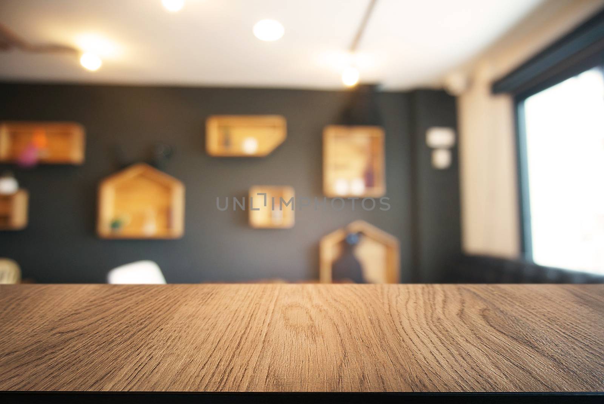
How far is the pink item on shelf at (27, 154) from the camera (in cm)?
319.9
